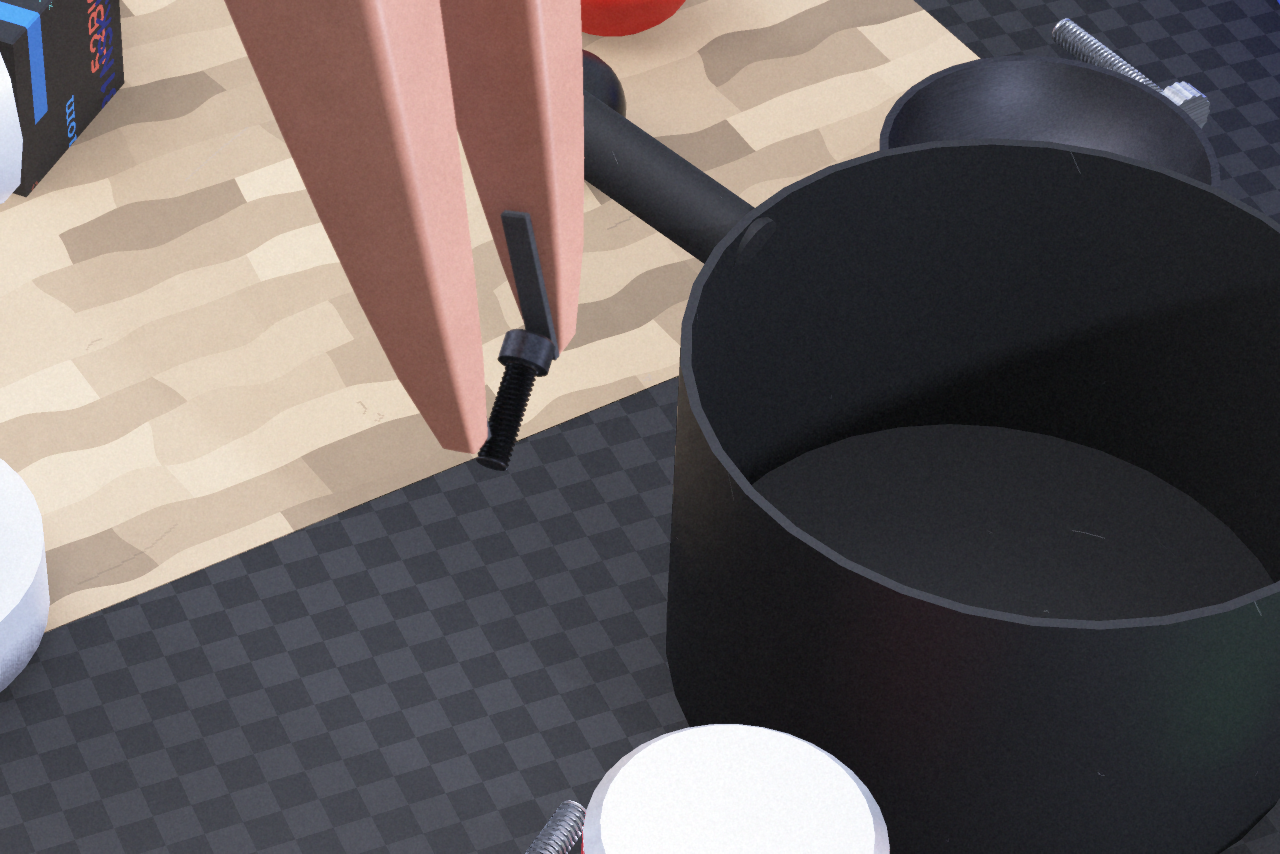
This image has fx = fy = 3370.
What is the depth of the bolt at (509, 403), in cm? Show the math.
Real size ~ 2.5 cm
Endpoints: (488, 467), (533, 332)
Size in pixels = sqrt((533 - 488)**2 + (467 - 332)**2) = 142 px
Distance = focal length * real size / size in pixels = 3370 * 2.5 / 142 = 59.3 cm
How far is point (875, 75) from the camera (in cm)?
121.0
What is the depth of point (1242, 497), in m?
1.034
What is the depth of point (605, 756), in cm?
96.8
